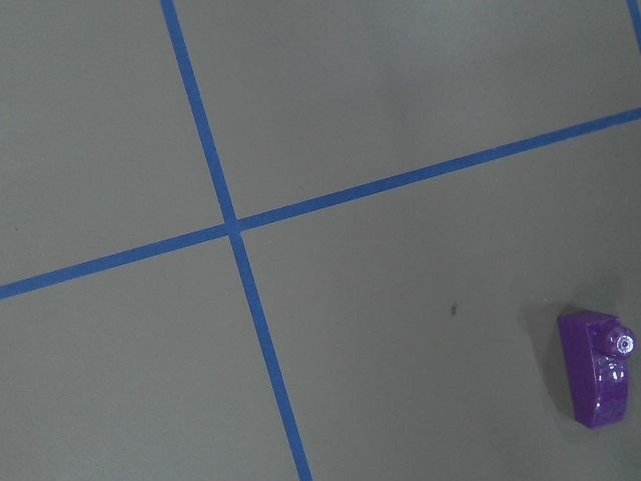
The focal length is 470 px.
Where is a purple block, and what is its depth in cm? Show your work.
Location: (597, 345)
Endpoints: (593, 311), (613, 422)
Apparent size = sqrt((613 - 593)^2 + (422 - 311)^2) = 113 px
True size ≈ 9.4 cm
Depth = focal length * true size / apparent size = 470 * 9.4 / 113 = 39.1 cm
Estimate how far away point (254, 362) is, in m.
0.383
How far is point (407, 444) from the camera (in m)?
0.397
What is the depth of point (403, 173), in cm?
39.7
